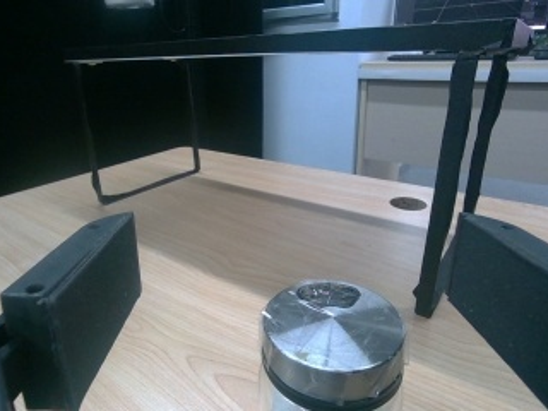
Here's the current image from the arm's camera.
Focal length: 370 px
how far apart the spot at pixel (88, 122) and the spot at pixel (440, 220)
Give it in meters.
Answer:
0.60 metres.
how far apart the spot at pixel (122, 81) and the spot at pixel (290, 302)
Give it in meters.
Answer:
1.06 metres.
how far apart the spot at pixel (14, 149) and the spot at pixel (387, 384)
Give it in meters.
Answer:
1.01 metres.
How far does the camera sit from the spot at pixel (261, 166) (meters)?
Answer:
0.88 metres.
Say whether the spot at pixel (14, 149) sits closer to the lens than the spot at pixel (387, 384) does.
Answer:
No.
What distance separates the spot at pixel (440, 220) from the camera (meters)?
Answer:
0.34 metres.
Between the spot at pixel (88, 122) and the spot at pixel (122, 81), how much farther out is the latter (meters)?
Answer:
0.40 metres.
Estimate the camera's range to the spot at pixel (290, 302). Give it in meters.
Answer:
0.19 metres.
